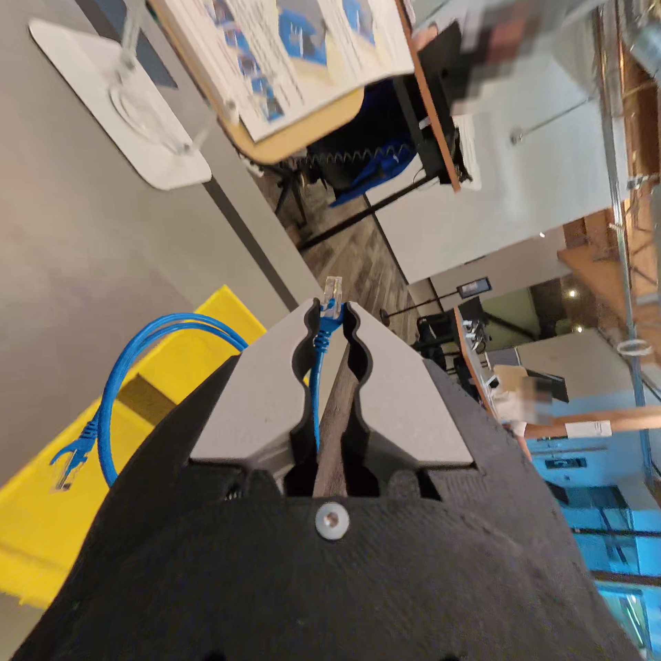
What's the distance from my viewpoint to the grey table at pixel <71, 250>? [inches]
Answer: Approx. 13 inches.
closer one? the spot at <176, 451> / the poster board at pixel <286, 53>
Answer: The spot at <176, 451>.
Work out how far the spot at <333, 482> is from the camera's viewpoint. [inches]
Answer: Approx. 66 inches.
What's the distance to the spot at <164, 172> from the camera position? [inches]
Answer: Approx. 18 inches.
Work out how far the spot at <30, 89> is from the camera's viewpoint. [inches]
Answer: Approx. 13 inches.
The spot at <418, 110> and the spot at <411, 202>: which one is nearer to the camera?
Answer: The spot at <418, 110>.
